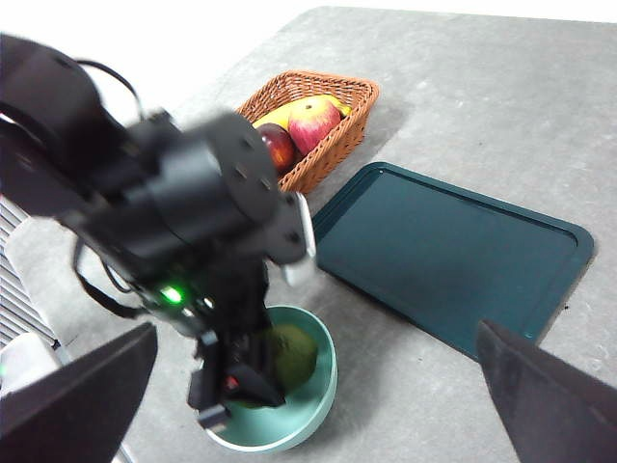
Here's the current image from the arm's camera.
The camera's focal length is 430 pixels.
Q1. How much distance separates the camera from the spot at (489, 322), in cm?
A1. Estimated at 11.9 centimeters.

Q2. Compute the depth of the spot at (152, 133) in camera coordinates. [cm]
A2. That's 21.4 centimeters.

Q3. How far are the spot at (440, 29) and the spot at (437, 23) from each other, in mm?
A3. Roughly 24 millimeters in a straight line.

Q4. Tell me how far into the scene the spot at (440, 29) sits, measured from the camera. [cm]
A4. It's 73.4 centimeters away.

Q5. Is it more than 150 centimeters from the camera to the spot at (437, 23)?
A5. no

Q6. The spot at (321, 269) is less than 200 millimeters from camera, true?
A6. no

